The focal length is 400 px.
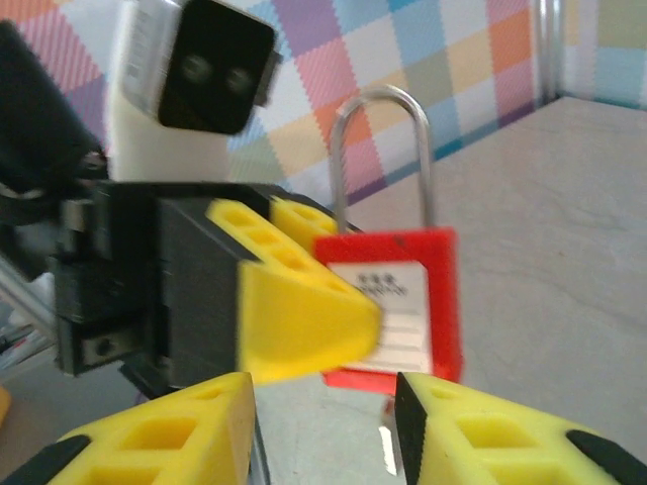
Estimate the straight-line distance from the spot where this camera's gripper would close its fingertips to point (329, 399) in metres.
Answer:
0.347

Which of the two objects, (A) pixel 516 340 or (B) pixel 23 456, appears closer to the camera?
(A) pixel 516 340

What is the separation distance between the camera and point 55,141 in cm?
16.7

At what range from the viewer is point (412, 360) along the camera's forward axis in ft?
0.345

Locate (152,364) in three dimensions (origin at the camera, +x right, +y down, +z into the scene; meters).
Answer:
(-0.060, 0.044, 0.143)

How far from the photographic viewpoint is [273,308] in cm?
10.0

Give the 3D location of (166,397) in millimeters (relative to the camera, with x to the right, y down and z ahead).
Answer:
(-30, 30, 77)

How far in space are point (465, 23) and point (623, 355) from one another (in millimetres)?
584

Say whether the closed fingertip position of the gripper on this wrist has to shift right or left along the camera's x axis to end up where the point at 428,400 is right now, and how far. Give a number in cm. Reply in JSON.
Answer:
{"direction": "right", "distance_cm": 1.9}

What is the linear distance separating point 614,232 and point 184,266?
506 millimetres

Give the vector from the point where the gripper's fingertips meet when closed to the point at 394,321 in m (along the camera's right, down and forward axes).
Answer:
(0.019, -0.014, 0.013)

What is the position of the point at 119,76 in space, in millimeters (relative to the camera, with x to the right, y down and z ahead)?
(-64, -54, 126)

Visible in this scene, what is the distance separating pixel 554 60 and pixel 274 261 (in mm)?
862

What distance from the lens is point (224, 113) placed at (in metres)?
0.141

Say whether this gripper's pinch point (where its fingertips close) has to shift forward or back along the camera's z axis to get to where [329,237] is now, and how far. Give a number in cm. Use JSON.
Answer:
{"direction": "forward", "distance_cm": 2.0}

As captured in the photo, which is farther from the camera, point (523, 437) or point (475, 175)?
point (475, 175)

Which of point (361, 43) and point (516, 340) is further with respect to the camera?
point (361, 43)

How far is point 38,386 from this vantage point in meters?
0.609

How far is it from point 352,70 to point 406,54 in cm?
10.2

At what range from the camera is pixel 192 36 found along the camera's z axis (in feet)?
0.383

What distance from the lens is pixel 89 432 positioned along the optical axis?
0.065 metres

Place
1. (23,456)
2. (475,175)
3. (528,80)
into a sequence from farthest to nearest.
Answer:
(528,80)
(475,175)
(23,456)

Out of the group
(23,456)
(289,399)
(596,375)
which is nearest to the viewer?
(596,375)

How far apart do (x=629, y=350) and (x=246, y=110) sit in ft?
1.272

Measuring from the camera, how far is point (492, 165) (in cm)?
64.3

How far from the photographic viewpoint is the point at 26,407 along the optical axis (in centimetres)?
57.9

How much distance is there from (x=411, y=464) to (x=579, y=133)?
0.713 meters
